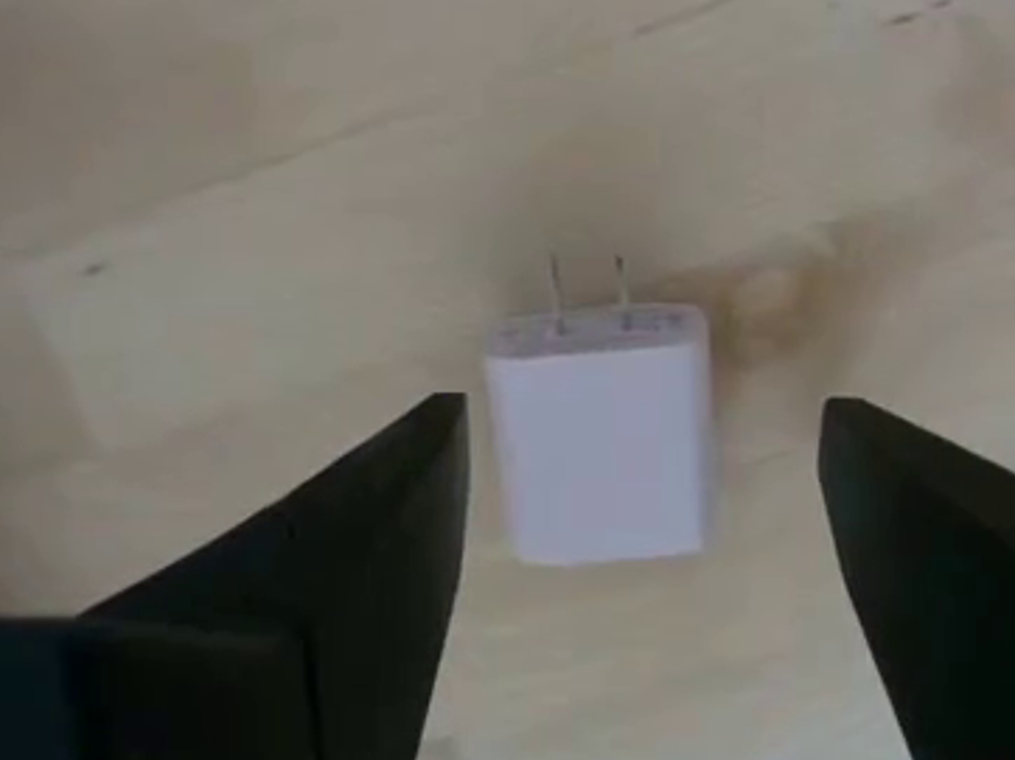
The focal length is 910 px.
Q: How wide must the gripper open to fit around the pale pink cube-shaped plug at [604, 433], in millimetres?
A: ~41 mm
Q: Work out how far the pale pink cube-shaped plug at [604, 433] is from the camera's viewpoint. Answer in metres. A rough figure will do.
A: ~0.17 m
